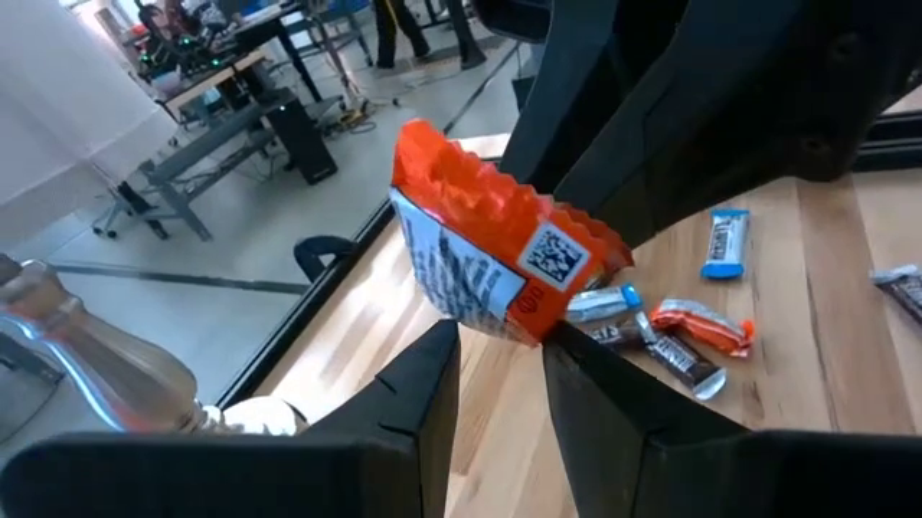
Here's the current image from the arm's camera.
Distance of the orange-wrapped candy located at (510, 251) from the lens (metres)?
It's roughly 0.069 m from the lens.
